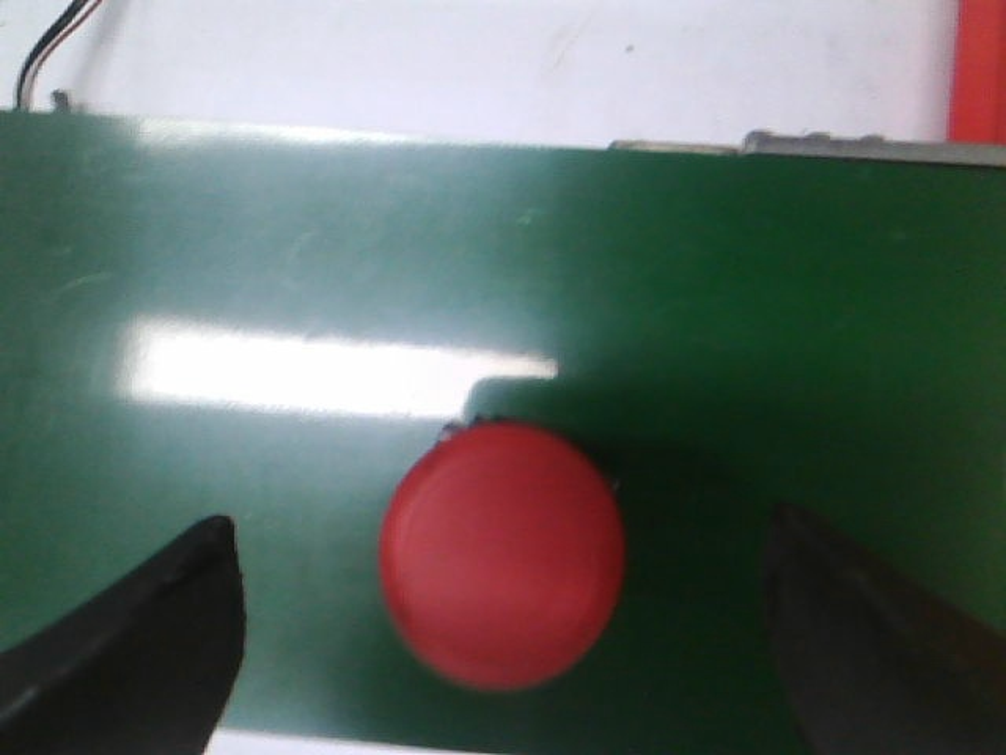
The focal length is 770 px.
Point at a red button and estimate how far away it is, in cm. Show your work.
Location: (500, 535)
Edge pixels: (502, 423), (502, 689)
Span in pixels = 689 − 423 = 266 px
Physical span ≈ 4.2 cm
Depth = focal length × physical span ÷ span in pixels = 770 × 4.2 ÷ 266 = 12.2 cm
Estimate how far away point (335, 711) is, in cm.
18.9
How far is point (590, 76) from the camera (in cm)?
27.1
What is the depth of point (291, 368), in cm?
19.7
